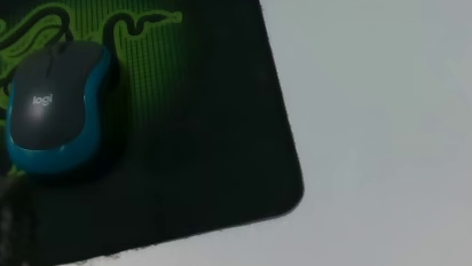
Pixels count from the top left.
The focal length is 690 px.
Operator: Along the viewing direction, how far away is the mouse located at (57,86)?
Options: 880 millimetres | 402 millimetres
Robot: 402 millimetres
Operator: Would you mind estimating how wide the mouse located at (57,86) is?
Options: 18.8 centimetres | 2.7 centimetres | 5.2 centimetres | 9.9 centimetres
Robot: 5.2 centimetres
